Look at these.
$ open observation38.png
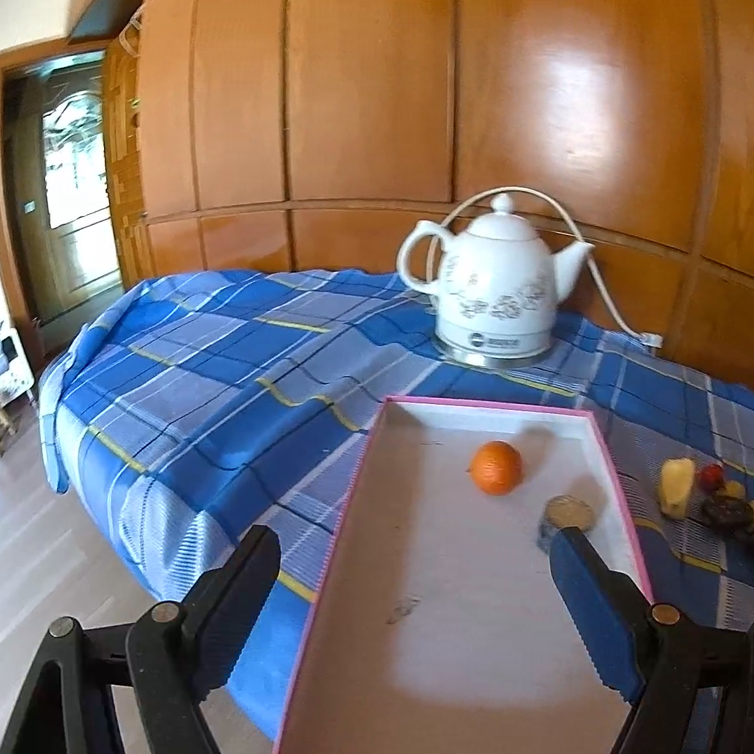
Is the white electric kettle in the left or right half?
right

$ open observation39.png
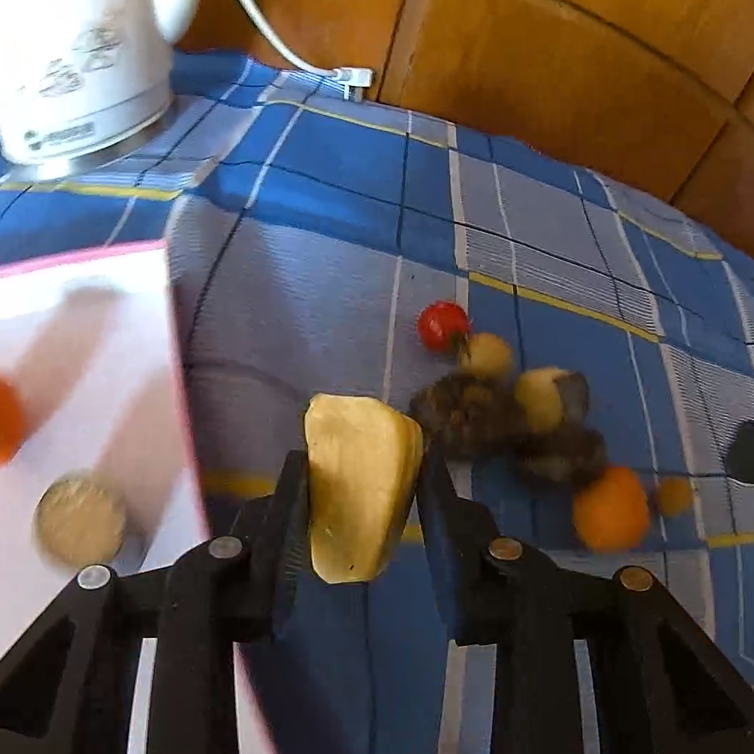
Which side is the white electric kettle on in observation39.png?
left

